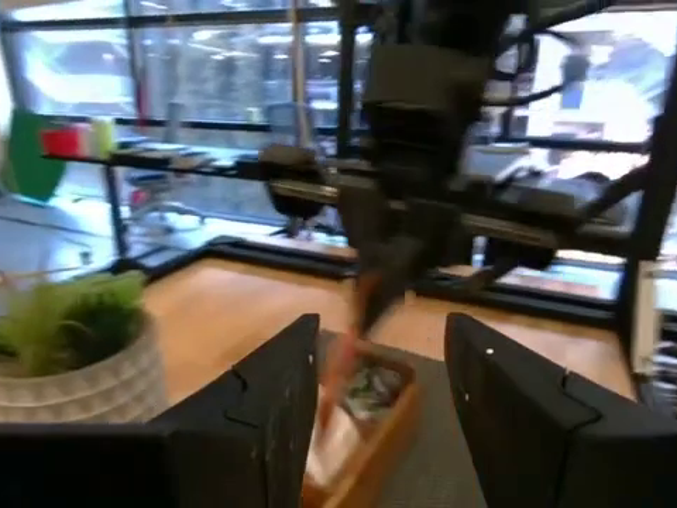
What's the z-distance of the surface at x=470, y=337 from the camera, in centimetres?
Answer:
9.1 centimetres.
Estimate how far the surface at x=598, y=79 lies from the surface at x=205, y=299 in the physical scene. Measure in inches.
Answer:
105.0 inches.
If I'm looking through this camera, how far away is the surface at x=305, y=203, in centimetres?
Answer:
30.5 centimetres.
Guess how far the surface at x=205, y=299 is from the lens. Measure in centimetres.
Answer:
74.0 centimetres.
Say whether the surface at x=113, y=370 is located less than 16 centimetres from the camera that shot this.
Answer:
No.
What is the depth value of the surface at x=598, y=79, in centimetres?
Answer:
253.5 centimetres.
